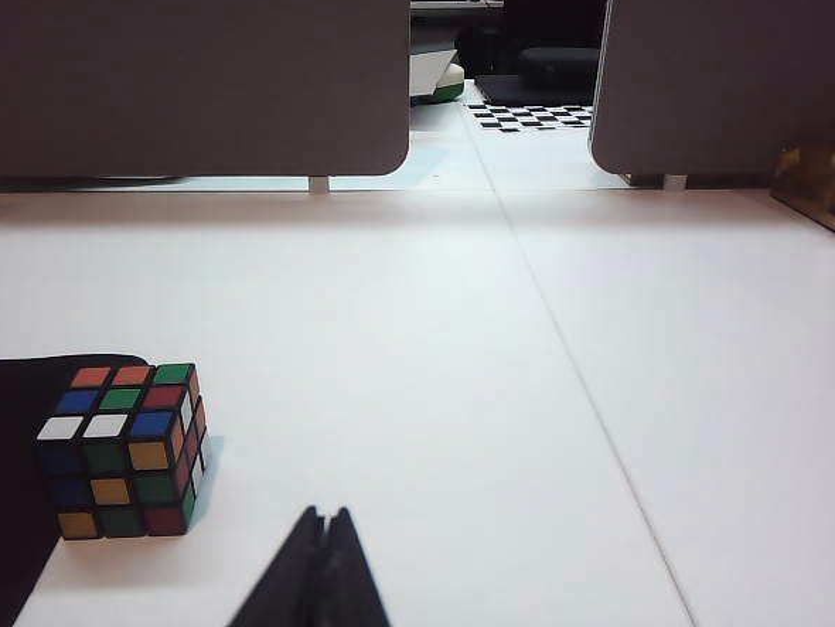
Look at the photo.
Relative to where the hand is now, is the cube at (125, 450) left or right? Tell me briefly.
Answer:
Hmm, left.
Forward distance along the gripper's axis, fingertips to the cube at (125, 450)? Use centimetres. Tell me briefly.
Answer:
Estimated 13.4 centimeters.
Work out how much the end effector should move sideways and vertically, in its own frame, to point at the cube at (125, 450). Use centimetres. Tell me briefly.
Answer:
The gripper should go 10.7 centimeters left and 12.3 centimeters down.
